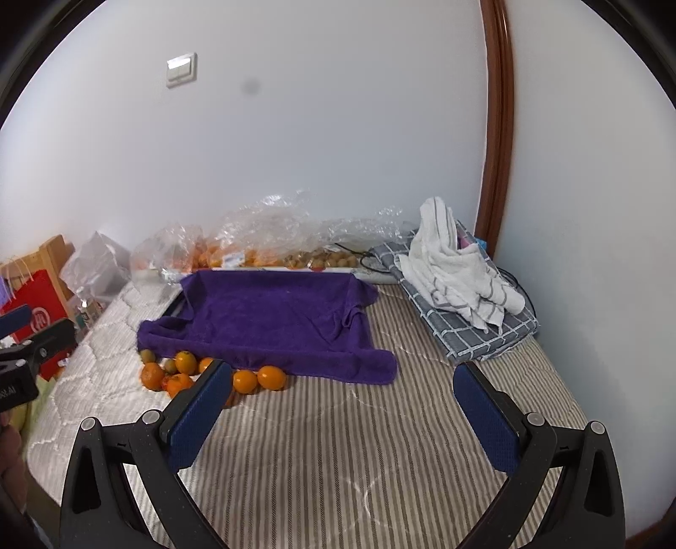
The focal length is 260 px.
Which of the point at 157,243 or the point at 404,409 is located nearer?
the point at 404,409

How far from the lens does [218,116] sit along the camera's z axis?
46.5 centimetres

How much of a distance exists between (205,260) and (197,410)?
1.843 feet

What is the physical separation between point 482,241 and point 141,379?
77.2 cm

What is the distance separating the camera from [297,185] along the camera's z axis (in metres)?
0.58

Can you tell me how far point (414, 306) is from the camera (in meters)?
0.43

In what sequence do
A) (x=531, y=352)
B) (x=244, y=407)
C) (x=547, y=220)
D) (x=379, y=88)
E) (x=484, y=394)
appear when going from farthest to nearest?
(x=379, y=88)
(x=547, y=220)
(x=531, y=352)
(x=244, y=407)
(x=484, y=394)

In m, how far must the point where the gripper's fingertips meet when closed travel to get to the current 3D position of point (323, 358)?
0.20

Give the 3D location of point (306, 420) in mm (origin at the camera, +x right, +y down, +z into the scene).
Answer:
(-42, 156, 276)

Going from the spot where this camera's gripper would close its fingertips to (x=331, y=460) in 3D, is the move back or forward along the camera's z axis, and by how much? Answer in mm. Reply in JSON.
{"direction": "forward", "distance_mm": 103}

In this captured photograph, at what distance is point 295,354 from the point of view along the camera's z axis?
31.9cm

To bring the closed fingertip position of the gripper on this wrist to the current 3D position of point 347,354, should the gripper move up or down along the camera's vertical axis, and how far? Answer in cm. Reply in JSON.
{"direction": "down", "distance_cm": 4.8}

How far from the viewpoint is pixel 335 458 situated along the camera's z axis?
0.23 m

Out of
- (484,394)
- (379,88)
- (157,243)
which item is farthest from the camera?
(157,243)

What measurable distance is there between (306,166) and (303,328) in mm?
378

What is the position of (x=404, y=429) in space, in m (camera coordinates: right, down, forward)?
(0.072, 0.165, 0.266)

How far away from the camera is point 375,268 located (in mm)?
527

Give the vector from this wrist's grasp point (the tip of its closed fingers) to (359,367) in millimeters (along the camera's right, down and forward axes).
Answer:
(21, 66, 192)

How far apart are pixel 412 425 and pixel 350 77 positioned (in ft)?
2.17

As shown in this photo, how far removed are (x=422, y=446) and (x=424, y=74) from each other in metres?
0.72

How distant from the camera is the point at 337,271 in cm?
51.3

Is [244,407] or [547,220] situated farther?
[547,220]

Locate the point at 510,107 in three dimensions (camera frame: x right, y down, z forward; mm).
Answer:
(417, -448, 427)

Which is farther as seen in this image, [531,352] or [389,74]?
[389,74]

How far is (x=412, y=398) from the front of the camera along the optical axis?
302mm

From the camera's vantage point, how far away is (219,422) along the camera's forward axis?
261mm

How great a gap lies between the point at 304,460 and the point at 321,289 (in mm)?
309
